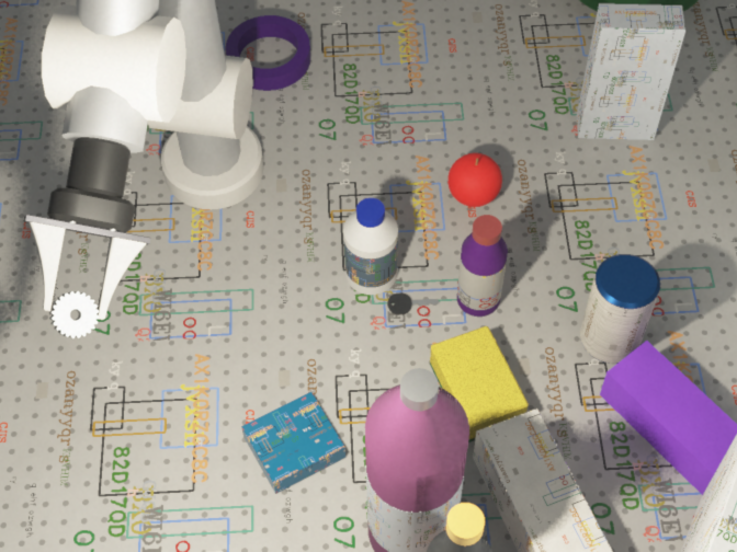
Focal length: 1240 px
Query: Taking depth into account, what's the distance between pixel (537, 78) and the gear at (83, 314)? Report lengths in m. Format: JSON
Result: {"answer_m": 0.74}
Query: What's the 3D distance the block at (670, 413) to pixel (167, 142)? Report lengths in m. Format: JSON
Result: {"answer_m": 0.65}
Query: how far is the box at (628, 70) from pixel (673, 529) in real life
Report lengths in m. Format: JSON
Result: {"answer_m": 0.51}
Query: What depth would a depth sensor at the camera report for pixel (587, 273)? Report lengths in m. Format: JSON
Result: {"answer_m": 1.40}
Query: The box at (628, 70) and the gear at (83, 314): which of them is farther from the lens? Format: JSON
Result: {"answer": "box"}
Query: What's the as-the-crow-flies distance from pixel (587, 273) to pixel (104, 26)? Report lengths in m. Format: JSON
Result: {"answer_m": 0.63}
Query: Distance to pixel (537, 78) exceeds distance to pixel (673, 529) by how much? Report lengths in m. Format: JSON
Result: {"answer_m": 0.32}
